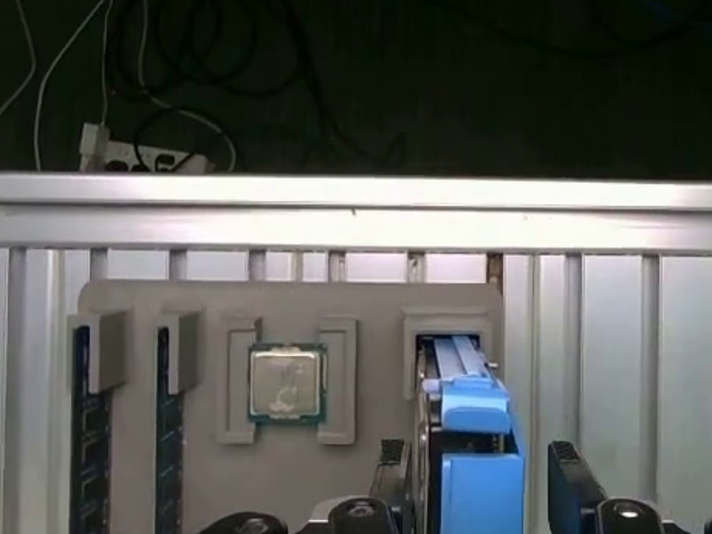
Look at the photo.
Would a block dropped immediately to the image-left of the disk crowd the space between the disk and the processor chip near 284,384? Answer in JSON. -> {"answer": "yes"}
Pushing the power strip in a straight line until it touches the processor chip near 284,384: which way does the power strip travel in the camera's view, right or left? Answer in JSON. -> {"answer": "right"}
To swap the disk and the power strip, which way should someone at the camera slide the disk, left or right? Answer in JSON. -> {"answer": "left"}
